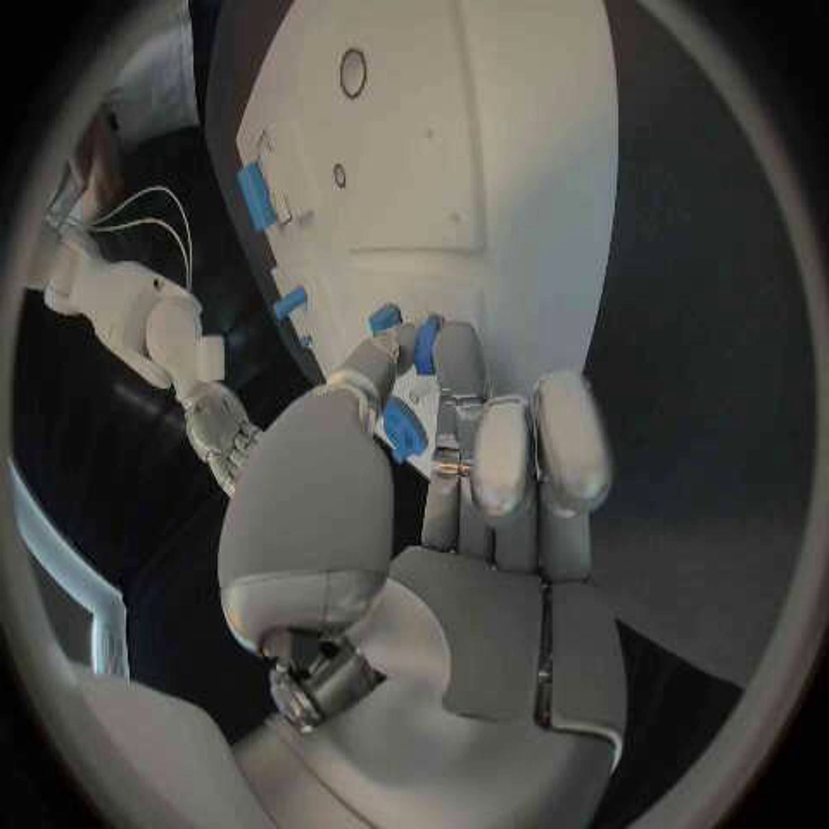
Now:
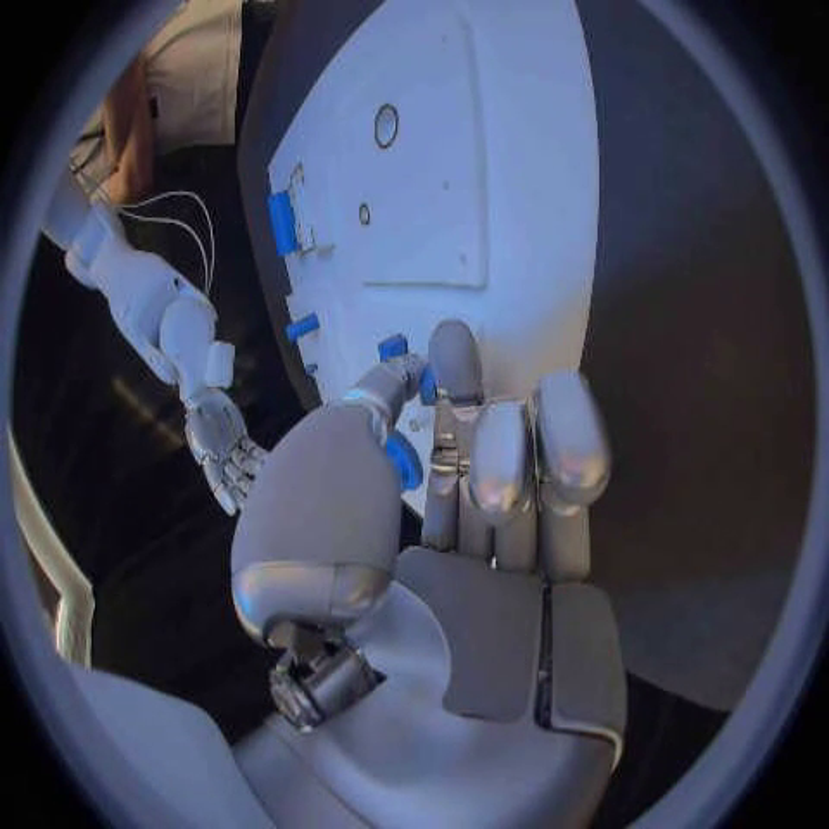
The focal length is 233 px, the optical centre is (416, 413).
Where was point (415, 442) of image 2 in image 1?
[417, 412]
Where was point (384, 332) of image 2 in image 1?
[374, 302]
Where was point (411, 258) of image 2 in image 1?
[397, 220]
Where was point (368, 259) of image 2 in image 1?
[350, 225]
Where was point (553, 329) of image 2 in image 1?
[564, 298]
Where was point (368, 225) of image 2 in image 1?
[345, 187]
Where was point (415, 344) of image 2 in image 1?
[409, 312]
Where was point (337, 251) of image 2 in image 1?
[316, 218]
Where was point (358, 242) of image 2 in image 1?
[337, 207]
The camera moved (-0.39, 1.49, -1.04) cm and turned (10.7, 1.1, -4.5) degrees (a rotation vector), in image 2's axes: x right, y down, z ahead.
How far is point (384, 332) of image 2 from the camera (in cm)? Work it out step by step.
In image 1: (374, 302)
Lens distortion: too large to triangulate
Estimated depth ≈ 18.1 cm
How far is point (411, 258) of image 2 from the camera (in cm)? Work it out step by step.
In image 1: (397, 220)
Lens distortion: too large to triangulate
Estimated depth ≈ 12.8 cm
